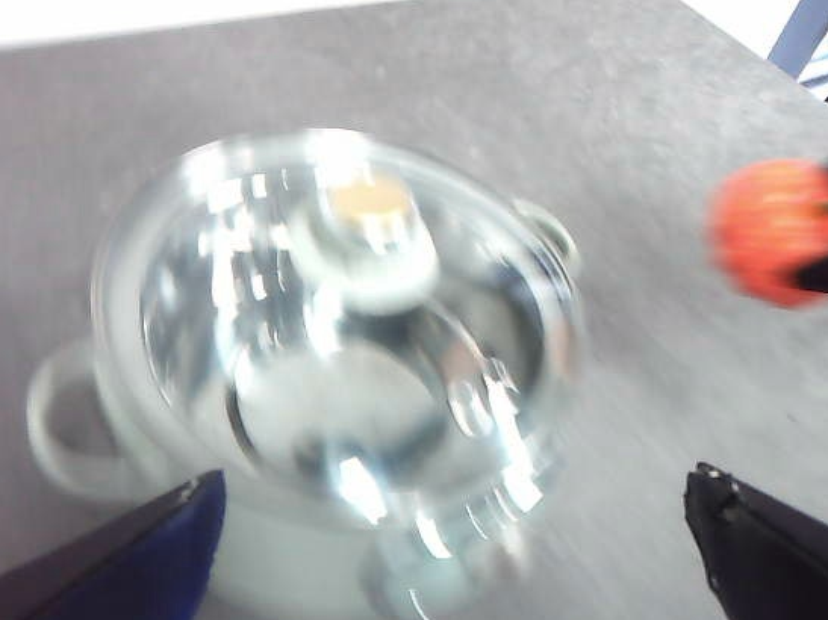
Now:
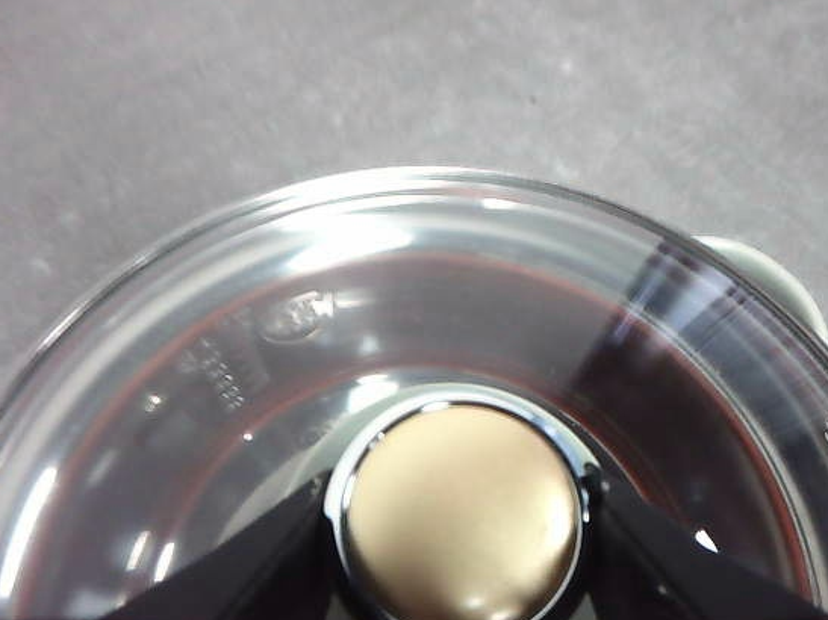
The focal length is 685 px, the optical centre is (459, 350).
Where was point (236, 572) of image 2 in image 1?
on the gripper
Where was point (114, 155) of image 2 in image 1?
[161, 147]
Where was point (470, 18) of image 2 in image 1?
[413, 114]
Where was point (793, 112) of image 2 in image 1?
[614, 203]
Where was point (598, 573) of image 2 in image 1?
on the gripper
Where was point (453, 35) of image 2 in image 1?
[400, 121]
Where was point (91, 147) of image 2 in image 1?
[146, 140]
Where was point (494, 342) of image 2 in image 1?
hidden
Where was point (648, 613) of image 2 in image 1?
on the gripper
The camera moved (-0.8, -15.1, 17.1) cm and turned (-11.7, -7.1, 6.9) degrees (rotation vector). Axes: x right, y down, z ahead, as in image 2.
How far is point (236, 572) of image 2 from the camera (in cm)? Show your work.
Match in image 1: it moves with the camera, so can't triangulate
Depth by eye ~ 9.0 cm
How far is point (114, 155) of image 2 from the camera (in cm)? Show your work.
Match in image 1: (161, 147)
Lens distortion: small
Corrected for the turn = (161, 147) rotated by (11.7, 7.1, -6.9) degrees = (207, 32)
Parallax in y = 32 - 155 = -123 px
Pixels from centre = 32 - 350 = -318 px
Depth = (focal length * move down - pixels from centre * move ahead) / parallax = (685 * (-15.1) - (-318) * 17.1) / (-123) = (-10343.5 - (-5437.8)) / (-123) = -4905.7 / (-123) = 39.9 cm
